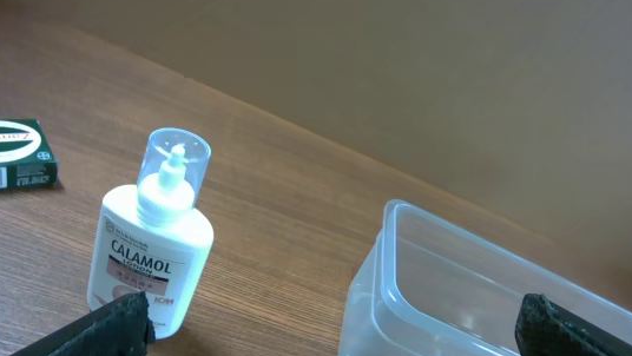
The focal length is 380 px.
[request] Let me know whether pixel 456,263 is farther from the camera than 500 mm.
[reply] No.
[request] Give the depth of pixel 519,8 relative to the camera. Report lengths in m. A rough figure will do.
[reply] About 0.50 m.
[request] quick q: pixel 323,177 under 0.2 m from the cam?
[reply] No.
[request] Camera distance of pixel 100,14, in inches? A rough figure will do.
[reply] About 22 in.
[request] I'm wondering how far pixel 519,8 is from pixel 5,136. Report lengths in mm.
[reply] About 587 mm.
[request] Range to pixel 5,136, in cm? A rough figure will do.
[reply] About 30 cm.
